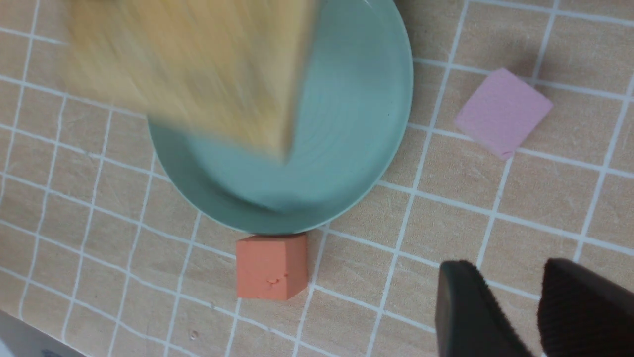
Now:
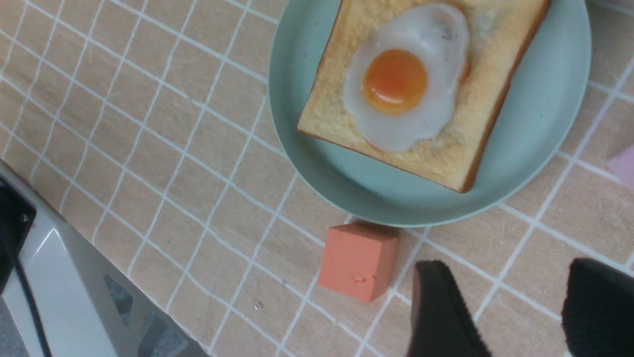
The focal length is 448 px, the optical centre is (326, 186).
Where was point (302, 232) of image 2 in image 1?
[219, 253]
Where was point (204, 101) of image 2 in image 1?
[100, 152]
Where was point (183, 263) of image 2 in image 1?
[114, 313]
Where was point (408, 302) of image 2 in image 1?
[329, 292]
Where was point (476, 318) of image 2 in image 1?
[387, 289]
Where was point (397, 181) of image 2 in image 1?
[292, 184]
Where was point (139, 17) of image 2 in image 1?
[22, 85]
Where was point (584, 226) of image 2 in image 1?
[453, 184]
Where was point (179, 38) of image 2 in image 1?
[65, 98]
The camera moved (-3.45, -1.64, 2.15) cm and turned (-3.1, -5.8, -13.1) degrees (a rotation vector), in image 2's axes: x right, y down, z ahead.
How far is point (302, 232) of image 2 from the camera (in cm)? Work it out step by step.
In image 1: (219, 253)
Lens distortion: small
Without the rotation = (219, 253) rotated by (3.1, 5.8, 13.1) degrees = (257, 207)
Disparity in x = 257 - 302 = -45 px
Pixels from centre = 257 - 326 = -69 px
Depth = (focal length * move right - pixels from centre * move ahead) / disparity = (448 * (-3.45) - (-69) * 2.15) / (-45) = (-1545.6 - (-148.35)) / (-45) = -1397.25 / (-45) = 31.1 cm
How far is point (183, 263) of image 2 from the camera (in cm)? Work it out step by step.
In image 1: (114, 313)
Lens distortion: small
Without the rotation = (114, 313) rotated by (3.1, 5.8, 13.1) degrees = (150, 239)
Disparity in x = 150 - 183 = -33 px
Pixels from centre = 150 - 326 = -176 px
Depth = (focal length * move right - pixels from centre * move ahead) / disparity = (448 * (-3.45) - (-176) * 2.15) / (-33) = (-1545.6 - (-378.4)) / (-33) = -1167.2 / (-33) = 35.4 cm
